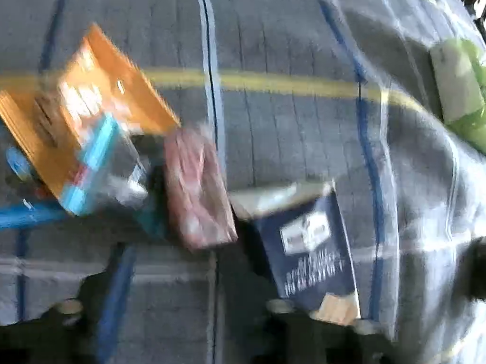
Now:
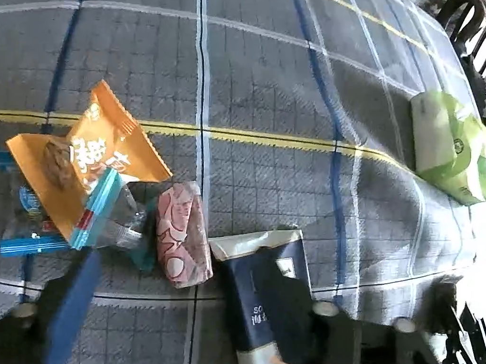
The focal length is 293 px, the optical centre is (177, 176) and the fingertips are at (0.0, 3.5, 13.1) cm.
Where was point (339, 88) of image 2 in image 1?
[355, 36]
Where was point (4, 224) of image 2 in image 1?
out of view
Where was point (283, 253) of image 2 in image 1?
[316, 207]
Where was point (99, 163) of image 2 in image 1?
[95, 115]
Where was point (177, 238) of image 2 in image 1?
[190, 192]
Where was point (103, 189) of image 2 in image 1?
[100, 140]
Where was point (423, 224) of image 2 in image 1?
[458, 178]
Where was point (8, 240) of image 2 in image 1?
[0, 213]
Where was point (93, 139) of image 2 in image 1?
[87, 88]
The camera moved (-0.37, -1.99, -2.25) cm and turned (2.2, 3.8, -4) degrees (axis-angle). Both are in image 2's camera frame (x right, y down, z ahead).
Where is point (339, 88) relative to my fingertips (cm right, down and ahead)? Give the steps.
Match in image 1: (355, 36)
Lens distortion: too large to triangulate
Estimated depth ≈ 22.7 cm
Right of the camera ≈ 14.7 cm
Down from the camera ≈ -7.9 cm
Offset = (right, down, depth) − fingertips = (14.7, -7.9, 22.7) − (0.0, 3.5, 13.1) = (14.7, -11.4, 9.6) cm
Between the fingers? no
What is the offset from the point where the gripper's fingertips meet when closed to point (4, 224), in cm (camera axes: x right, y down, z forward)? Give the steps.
Match in image 1: out of view, so can't triangulate
Estimated depth ≈ 15.5 cm
Right of the camera ≈ -10.5 cm
Down from the camera ≈ 2.9 cm
Offset = (right, down, depth) − fingertips = (-10.5, 2.9, 15.5) − (0.0, 3.5, 13.1) = (-10.5, -0.6, 2.4) cm
Between the fingers? no
